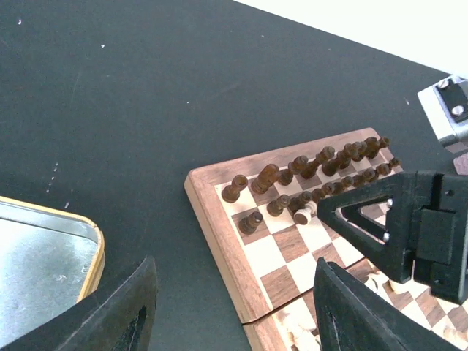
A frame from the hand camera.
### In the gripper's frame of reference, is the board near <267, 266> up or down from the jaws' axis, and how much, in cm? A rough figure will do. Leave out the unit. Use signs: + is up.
-11

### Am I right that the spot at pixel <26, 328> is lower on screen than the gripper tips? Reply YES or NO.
YES

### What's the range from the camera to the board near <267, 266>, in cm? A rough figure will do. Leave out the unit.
25

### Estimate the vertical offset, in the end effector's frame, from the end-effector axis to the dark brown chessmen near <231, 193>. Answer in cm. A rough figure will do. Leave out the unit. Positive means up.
-5

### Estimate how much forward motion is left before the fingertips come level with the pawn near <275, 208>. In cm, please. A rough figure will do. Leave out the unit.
16

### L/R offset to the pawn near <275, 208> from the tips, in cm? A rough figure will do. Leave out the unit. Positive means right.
+4

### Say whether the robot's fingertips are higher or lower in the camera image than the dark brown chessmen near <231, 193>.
lower

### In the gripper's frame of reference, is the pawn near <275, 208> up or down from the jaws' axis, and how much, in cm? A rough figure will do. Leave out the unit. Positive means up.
-7

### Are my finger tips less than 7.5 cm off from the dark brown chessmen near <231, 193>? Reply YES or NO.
NO

